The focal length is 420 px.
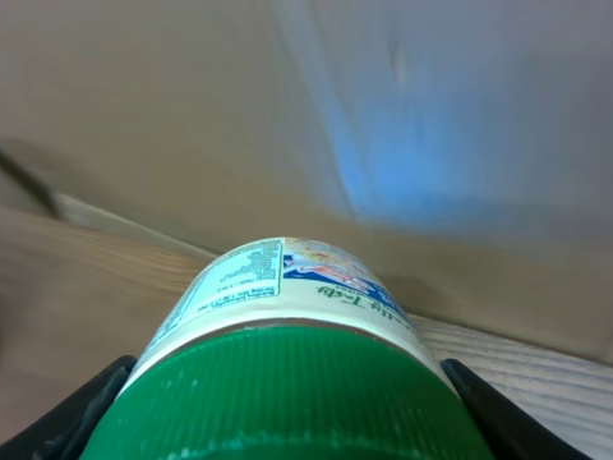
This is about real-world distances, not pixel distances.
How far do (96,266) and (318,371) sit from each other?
51.9 cm

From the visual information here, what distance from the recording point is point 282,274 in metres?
0.089

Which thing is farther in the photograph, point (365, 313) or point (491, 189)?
point (491, 189)

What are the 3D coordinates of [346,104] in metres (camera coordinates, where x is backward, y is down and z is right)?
(-0.188, -0.057, 0.018)

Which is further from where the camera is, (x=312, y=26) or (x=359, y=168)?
(x=359, y=168)

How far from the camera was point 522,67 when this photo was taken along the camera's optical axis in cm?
13.8

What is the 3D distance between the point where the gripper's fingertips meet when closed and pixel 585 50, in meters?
0.127

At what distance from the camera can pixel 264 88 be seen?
0.206 metres

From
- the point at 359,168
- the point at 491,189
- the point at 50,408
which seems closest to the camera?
the point at 491,189

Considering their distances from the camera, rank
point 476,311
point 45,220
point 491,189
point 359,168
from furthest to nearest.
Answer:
point 45,220, point 476,311, point 359,168, point 491,189

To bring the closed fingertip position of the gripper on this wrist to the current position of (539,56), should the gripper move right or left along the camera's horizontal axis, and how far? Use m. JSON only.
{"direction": "right", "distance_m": 0.076}

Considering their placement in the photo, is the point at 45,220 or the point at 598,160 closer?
the point at 598,160

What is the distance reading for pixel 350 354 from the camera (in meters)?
0.068

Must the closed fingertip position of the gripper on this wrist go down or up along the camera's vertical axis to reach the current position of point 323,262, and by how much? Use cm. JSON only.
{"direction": "up", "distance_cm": 2.7}

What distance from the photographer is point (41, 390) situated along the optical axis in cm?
42.0

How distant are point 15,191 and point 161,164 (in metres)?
0.613

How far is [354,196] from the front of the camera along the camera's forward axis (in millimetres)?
246

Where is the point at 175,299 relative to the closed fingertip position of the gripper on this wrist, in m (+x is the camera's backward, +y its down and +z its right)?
(-0.338, 0.039, -0.136)

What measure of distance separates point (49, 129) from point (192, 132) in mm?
242

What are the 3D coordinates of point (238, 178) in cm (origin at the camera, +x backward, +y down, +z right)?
(-29.9, -3.7, -4.9)

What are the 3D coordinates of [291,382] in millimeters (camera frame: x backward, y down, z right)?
(-61, 22, -2)

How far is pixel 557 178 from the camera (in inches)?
6.65

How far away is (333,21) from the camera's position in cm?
15.6

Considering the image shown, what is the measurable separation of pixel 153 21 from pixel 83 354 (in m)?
0.364

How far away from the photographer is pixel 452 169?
0.191 meters

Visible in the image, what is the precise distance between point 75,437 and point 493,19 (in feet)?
0.495

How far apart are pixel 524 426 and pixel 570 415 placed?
0.251m
